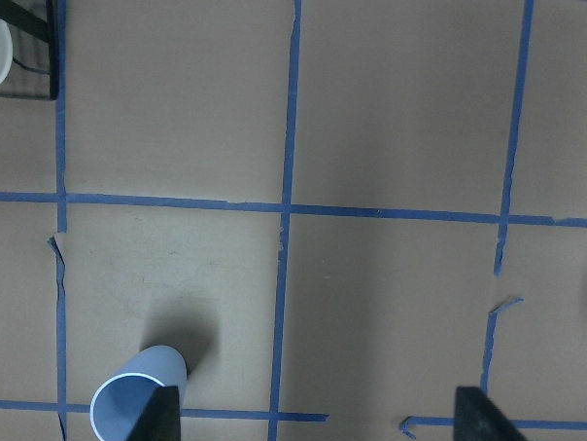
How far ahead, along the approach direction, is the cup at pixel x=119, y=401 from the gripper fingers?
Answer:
Depth-wise, along the approach, the cup at pixel x=119, y=401 lies in front of the fingers by 267 mm.
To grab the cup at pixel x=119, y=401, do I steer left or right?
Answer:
Relative to the end effector, the cup at pixel x=119, y=401 falls on the left.
